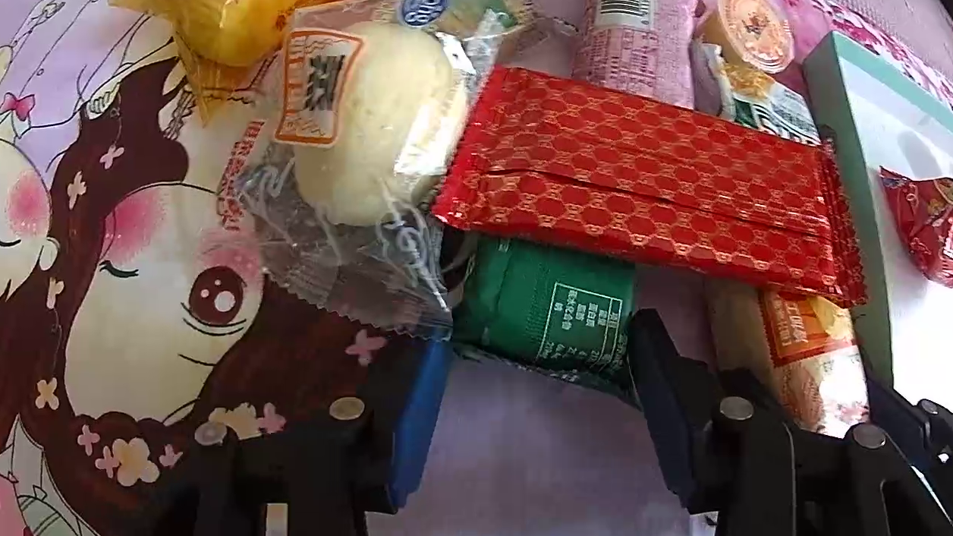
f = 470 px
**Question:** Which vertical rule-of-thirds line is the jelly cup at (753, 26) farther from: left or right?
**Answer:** Left.

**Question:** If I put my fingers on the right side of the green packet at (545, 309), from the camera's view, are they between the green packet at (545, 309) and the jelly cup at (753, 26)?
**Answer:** Yes.

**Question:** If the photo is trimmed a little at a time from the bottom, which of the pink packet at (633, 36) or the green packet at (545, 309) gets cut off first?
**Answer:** The green packet.

